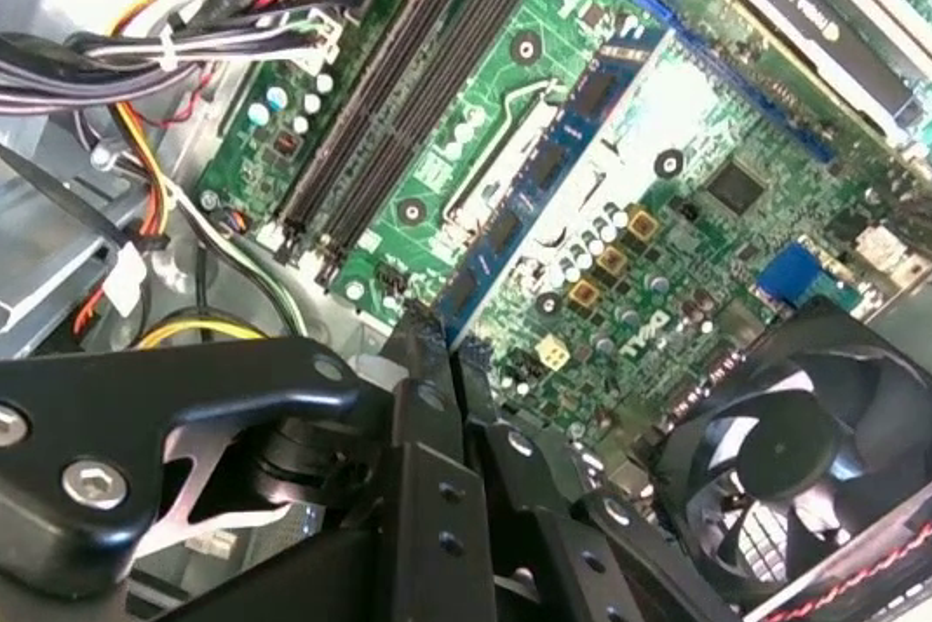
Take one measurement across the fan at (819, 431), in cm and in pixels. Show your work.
Physical size ≈ 9.2 cm
Edges: (686, 542), (906, 359)
Size in pixels = √((906 − 686)² + (542 − 359)²) = 286 px
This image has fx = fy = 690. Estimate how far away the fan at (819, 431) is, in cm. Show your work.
Depth = focal length × physical size / size in pixels = 690 × 9.2 / 286 = 22.2 cm
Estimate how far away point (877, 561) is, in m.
0.192
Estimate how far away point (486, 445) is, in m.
0.120
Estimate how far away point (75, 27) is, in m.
0.274
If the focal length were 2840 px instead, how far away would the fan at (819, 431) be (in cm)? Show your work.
Depth = focal length × physical size / size in pixels = 2840 × 9.2 / 286 = 91.4 cm
